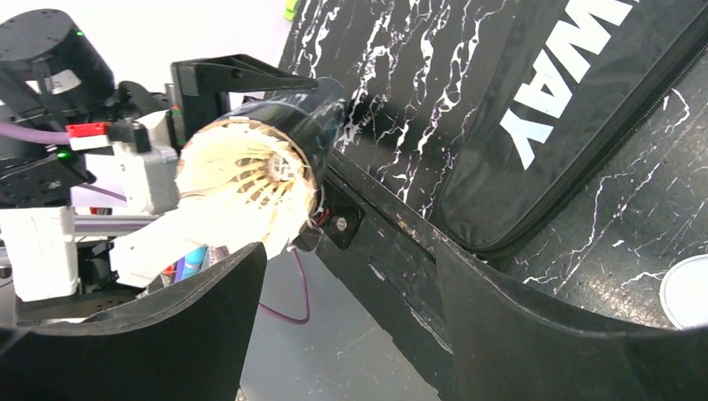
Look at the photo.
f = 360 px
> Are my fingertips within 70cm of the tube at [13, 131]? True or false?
true
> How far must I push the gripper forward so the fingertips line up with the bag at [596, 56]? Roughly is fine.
approximately 21cm
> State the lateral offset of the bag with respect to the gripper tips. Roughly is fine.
21cm to the right
